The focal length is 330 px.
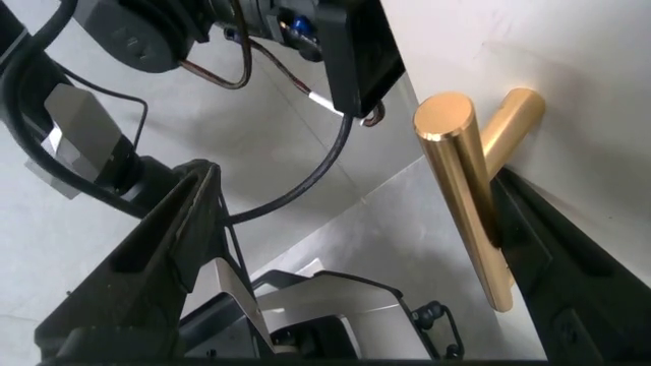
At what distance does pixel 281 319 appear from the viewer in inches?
24.22

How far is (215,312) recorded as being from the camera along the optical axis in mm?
377

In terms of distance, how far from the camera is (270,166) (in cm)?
80.5

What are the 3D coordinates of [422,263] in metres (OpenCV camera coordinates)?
(0.269, 0.221, 0.900)

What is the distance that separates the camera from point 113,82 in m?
0.583

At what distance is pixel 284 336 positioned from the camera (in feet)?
1.869

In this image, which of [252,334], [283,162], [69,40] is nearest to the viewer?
[252,334]

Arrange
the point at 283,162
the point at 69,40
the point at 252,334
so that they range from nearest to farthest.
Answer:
the point at 252,334 < the point at 69,40 < the point at 283,162

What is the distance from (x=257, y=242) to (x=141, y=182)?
58.7 centimetres

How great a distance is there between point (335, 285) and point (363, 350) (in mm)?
123

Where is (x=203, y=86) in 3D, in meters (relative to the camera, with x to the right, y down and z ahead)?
(-0.226, -0.182, 0.628)

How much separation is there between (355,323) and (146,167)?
0.415 m

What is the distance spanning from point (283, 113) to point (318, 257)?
536 mm

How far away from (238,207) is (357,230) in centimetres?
37.8

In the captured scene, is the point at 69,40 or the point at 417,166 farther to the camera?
the point at 417,166

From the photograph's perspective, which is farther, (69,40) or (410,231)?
(410,231)

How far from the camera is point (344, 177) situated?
88.4 cm

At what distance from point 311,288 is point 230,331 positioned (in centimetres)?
27.5

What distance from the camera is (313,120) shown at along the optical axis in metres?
0.735

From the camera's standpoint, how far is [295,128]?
2.430ft

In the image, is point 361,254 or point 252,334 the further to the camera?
point 361,254

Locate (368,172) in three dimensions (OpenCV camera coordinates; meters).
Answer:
(0.121, -0.027, 0.889)

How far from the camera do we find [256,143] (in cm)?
74.6
